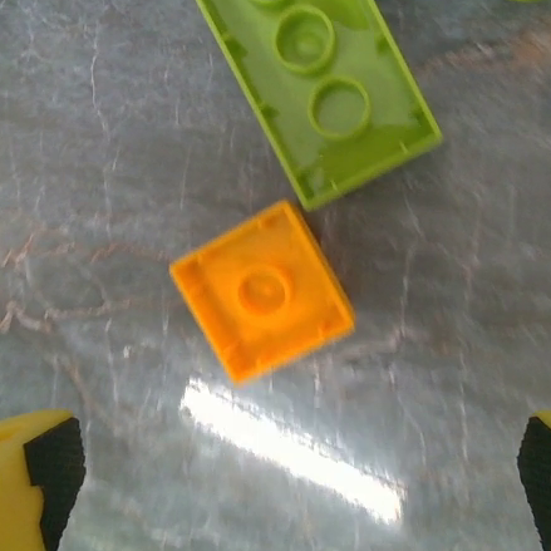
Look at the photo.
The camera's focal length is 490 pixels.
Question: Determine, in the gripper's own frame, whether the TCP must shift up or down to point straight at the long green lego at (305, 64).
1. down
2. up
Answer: 2.

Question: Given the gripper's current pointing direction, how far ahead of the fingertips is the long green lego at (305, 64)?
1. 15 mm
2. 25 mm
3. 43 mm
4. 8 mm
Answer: 3.

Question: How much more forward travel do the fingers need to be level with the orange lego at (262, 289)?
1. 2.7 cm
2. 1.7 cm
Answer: 1.

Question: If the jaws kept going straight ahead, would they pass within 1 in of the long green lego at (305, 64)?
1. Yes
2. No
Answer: 2.

